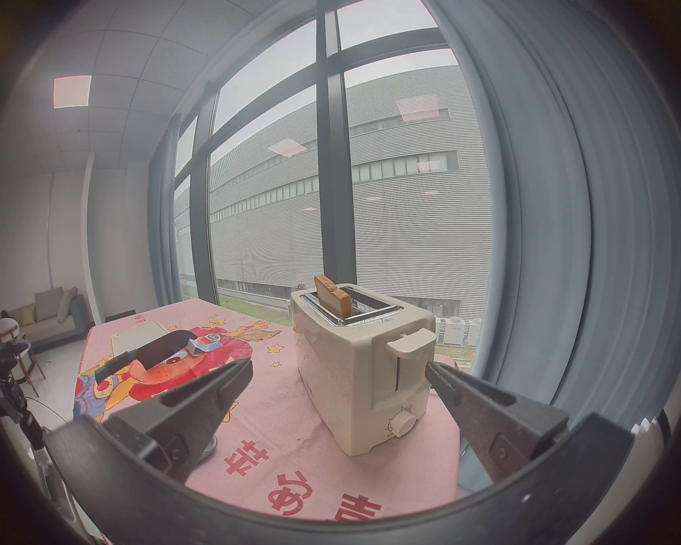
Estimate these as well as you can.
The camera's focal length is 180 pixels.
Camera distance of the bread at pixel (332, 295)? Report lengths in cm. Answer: Approximately 21.8 cm.
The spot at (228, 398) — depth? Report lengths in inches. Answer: Approximately 2.7 in.
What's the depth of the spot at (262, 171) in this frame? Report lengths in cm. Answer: Approximately 105.5 cm.
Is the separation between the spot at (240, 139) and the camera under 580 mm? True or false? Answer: False.
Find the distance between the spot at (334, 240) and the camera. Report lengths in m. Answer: Approximately 0.718 m.
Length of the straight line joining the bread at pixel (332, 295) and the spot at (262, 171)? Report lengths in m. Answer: Approximately 1.191 m.
